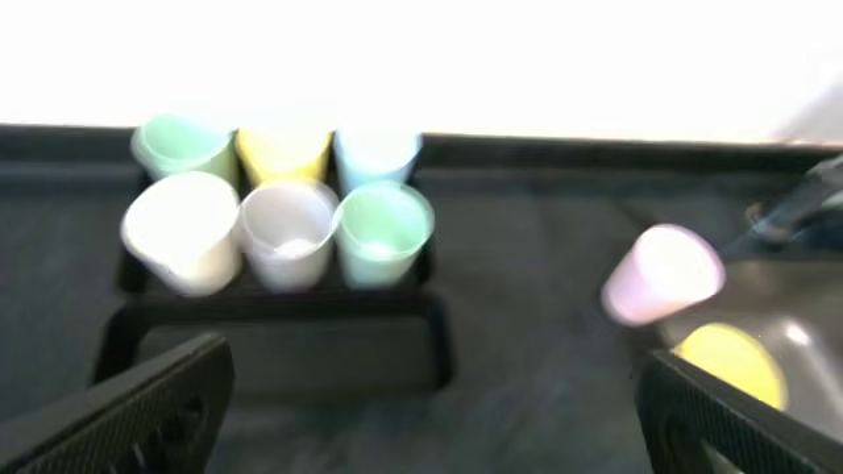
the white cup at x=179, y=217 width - 9.4 cm.
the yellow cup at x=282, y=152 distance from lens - 38.9 cm.
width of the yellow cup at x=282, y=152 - 7.5 cm.
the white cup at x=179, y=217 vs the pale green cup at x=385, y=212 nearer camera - The white cup.
